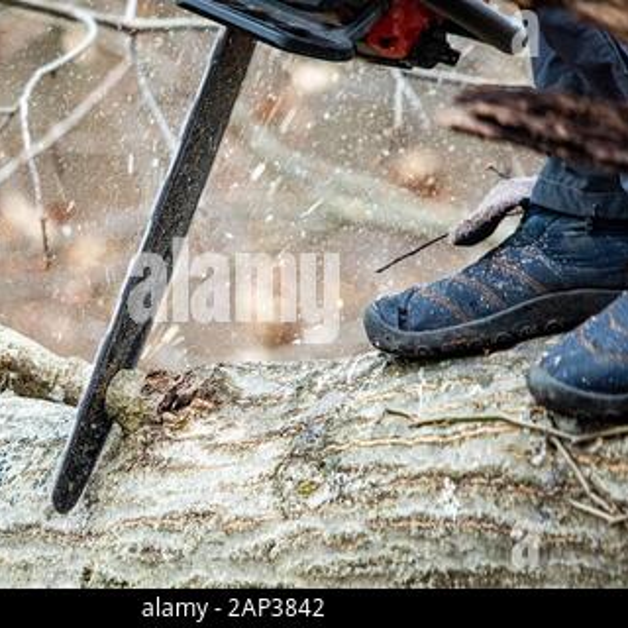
Q: the work boot at (515, 289) further than 200 cm from cam
A: No.
Q: Depth estimate for the boot sole at (493, 326), please.
A: Approximately 136 cm.
Q: how far away is the spot at (183, 470) from the work boot at (515, 289)
A: I get 33 cm.
Q: what is distance of the chainsaw bar to the camera
A: Looks like 142 cm.
Q: Distance of the boot sole at (493, 326) relative to the chainsaw bar at (156, 246)?
A: The distance is about 31 cm.
Q: Depth reading at the spot at (577, 287)?
A: 135 cm from the camera.
Q: Could you work out the distance between the spot at (203, 436) and the spot at (577, 287)?
A: Roughly 36 cm.
